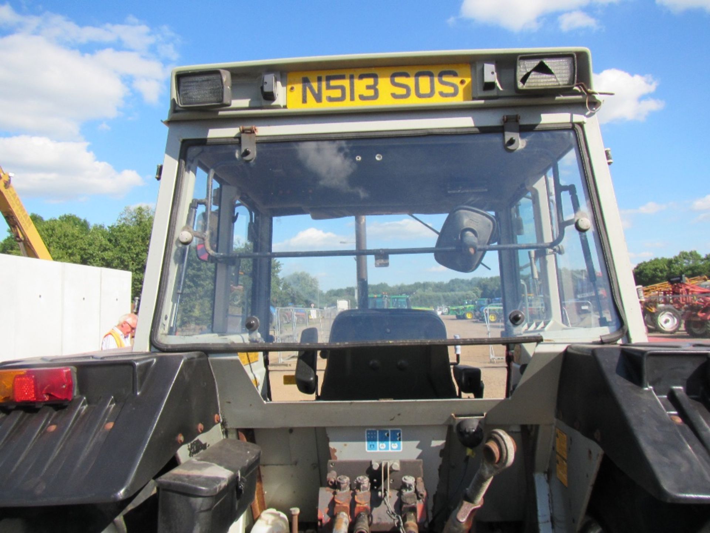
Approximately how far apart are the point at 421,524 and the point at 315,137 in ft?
5.32

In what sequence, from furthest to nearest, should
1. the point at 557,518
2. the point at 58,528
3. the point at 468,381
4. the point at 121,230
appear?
the point at 121,230, the point at 468,381, the point at 557,518, the point at 58,528

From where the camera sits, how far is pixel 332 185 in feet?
7.71

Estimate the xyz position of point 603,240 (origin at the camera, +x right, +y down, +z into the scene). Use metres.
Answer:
(1.00, -0.10, 2.10)

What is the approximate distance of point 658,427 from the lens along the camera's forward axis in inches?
58.0

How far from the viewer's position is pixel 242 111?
2.23m

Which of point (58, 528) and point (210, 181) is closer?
point (58, 528)

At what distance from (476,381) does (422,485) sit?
58 centimetres

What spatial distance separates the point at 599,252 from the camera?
2111 millimetres

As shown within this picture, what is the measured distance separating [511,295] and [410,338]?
20.9 inches

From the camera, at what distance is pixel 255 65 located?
86.7 inches

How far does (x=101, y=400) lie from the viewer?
5.52 feet

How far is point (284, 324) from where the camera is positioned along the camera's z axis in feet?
7.68

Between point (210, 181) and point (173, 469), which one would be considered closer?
point (173, 469)

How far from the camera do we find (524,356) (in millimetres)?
2180

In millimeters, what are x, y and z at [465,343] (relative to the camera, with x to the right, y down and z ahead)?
(426, 297, 2018)

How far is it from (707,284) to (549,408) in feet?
99.0

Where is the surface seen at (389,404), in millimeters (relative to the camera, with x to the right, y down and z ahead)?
(135, 543, 2066)

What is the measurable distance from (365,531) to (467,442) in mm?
501

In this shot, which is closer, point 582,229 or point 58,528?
point 58,528

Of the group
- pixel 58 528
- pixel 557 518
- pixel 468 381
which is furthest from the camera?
pixel 468 381

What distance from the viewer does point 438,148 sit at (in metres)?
2.25

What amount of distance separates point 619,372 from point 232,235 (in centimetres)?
177
